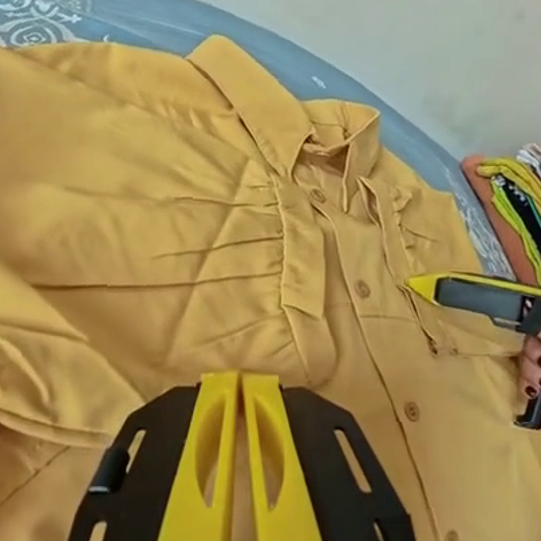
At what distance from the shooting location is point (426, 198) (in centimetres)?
79.5

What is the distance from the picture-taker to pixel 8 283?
0.21 m

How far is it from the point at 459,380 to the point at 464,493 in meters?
0.18

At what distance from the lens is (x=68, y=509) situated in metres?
0.18

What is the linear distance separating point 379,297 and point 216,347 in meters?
0.28

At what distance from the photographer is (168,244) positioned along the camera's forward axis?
331 millimetres

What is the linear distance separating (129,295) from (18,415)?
0.428 ft

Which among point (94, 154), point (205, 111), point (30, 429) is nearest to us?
point (30, 429)

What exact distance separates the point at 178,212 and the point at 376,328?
274mm

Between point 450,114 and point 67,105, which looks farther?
point 450,114

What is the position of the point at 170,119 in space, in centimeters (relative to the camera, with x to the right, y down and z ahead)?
(-12.2, -20.1, 47.7)

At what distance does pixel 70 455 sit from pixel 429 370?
45.9cm

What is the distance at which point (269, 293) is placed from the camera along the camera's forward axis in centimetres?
36.2

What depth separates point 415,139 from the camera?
117.0 cm

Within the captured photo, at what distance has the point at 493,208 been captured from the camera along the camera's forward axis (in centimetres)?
126.9

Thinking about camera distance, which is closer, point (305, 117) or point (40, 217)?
point (40, 217)

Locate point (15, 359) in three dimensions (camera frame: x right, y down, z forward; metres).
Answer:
(-0.147, 0.043, 0.184)

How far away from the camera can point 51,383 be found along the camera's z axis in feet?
0.65

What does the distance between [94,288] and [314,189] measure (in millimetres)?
376

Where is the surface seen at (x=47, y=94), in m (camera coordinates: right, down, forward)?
(-0.250, -0.227, 0.391)

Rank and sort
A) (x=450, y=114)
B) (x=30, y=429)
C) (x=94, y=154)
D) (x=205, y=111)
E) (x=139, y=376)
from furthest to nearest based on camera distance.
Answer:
(x=450, y=114) → (x=205, y=111) → (x=94, y=154) → (x=139, y=376) → (x=30, y=429)

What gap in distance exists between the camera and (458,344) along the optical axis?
0.58m

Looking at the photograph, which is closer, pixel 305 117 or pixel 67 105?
pixel 67 105
